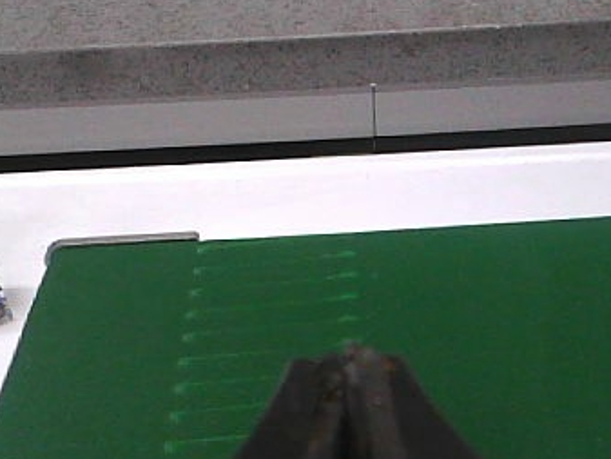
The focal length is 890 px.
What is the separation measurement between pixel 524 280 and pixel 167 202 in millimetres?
273

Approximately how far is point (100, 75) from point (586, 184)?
32.7 cm

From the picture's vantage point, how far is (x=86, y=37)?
1.925ft

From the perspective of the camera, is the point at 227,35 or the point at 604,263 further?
the point at 227,35

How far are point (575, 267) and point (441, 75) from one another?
0.21m

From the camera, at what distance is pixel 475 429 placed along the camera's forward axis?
0.35 metres

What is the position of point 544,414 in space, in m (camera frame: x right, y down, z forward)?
(0.096, 0.074, 0.355)

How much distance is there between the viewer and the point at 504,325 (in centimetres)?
39.4

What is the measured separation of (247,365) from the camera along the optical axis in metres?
0.39

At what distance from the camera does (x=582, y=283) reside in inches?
16.16

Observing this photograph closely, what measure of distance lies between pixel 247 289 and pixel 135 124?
0.24 m

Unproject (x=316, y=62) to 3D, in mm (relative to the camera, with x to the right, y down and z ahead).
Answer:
(7, -109, 578)

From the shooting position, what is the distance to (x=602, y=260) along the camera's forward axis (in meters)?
0.42

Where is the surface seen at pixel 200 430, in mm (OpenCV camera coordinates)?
(-43, 82, 366)

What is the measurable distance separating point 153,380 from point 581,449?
0.18 meters

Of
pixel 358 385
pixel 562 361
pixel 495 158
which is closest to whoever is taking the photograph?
pixel 358 385

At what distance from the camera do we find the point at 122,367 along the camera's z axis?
1.303 ft

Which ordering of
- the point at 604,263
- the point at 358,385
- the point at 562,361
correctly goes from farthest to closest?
the point at 604,263
the point at 562,361
the point at 358,385

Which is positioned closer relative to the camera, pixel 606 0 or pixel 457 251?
pixel 457 251

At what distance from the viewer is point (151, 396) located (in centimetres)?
38.3

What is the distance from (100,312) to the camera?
0.42m

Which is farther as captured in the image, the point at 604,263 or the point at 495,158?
the point at 495,158
